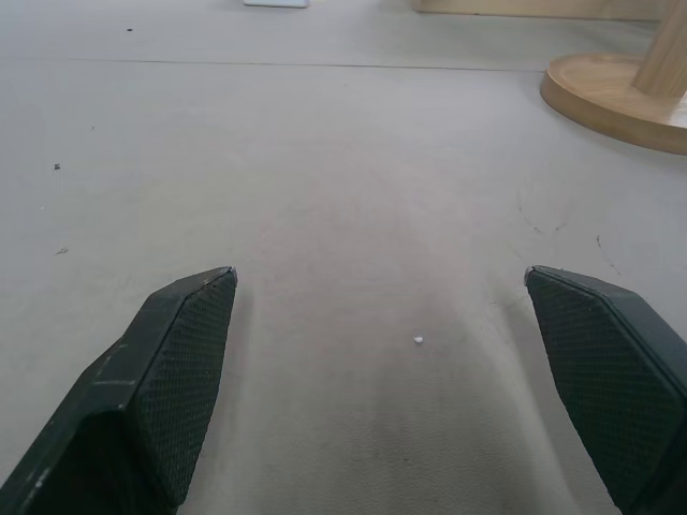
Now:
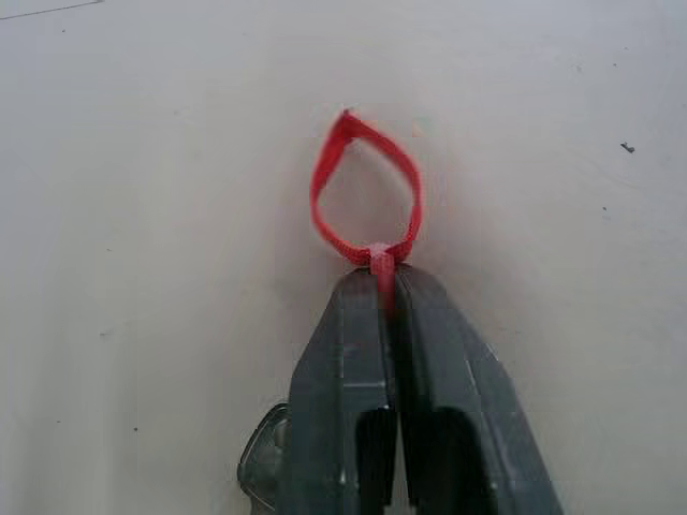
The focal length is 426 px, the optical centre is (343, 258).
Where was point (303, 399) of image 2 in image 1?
on the gripper
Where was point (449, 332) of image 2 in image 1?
on the gripper
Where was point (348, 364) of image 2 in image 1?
on the gripper
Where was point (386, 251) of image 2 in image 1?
out of view
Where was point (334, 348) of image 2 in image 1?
on the gripper
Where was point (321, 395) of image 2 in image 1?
on the gripper
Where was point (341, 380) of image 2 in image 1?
on the gripper
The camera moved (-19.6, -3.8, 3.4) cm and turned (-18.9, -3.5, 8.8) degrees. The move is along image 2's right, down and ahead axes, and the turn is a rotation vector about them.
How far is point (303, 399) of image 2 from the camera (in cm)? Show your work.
Same point in image 1: it moves with the camera, so can't triangulate
Depth: about 6.1 cm
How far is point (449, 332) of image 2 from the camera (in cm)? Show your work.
Same point in image 1: it moves with the camera, so can't triangulate
Depth: about 6.9 cm
